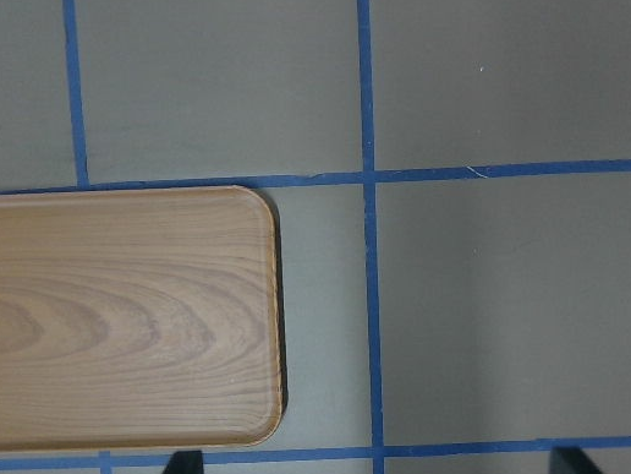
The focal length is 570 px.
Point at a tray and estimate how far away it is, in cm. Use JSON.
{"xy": [107, 319], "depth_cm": 49.3}
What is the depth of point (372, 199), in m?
0.482
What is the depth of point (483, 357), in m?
0.494
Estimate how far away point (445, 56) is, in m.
0.471
